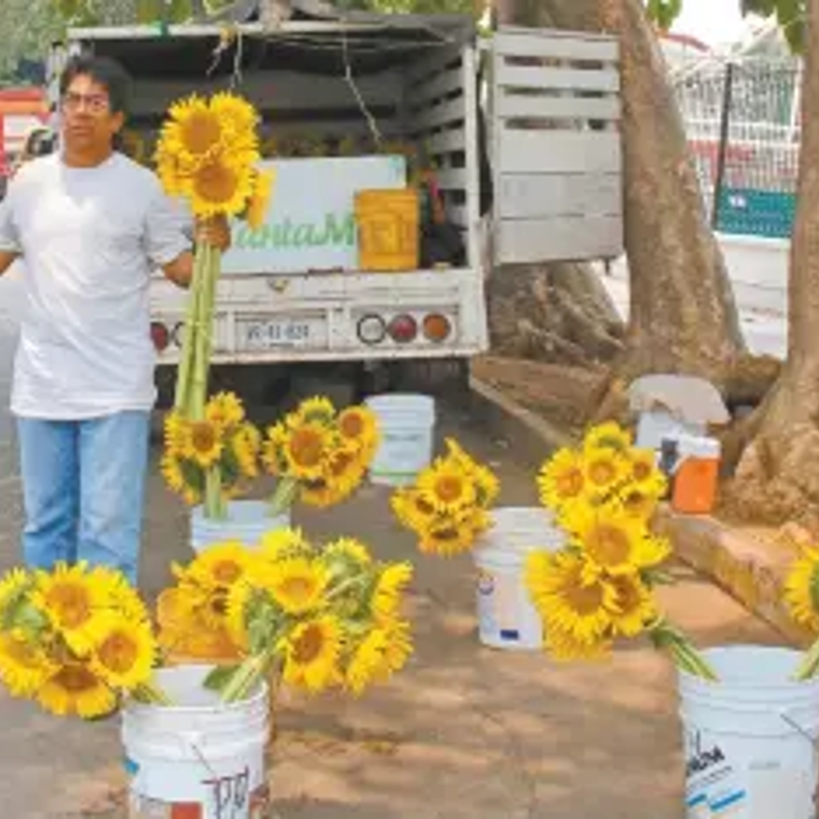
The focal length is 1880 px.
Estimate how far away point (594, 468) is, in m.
5.016
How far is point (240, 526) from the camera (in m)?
6.203
